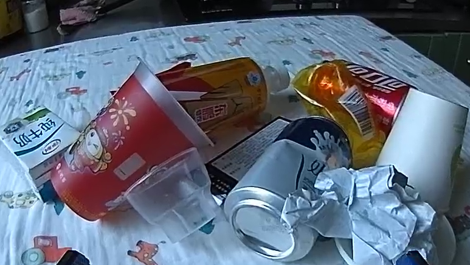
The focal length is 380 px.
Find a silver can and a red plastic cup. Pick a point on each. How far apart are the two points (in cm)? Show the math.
Silver can: at (288, 166), depth ~ 24.5 cm
Red plastic cup: at (143, 127), depth ~ 25.3 cm
Offset across the image ~ 10.2 cm
Depth offset = 25.3 - 24.5 = 0.8 cm
Distance = sqrt(offset across the image**2 + depth offset**2) = sqrt(10.2**2 + 0.8**2) = 10.2 cm
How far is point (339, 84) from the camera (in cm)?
33.2
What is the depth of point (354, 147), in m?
0.326
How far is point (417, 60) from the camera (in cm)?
57.0
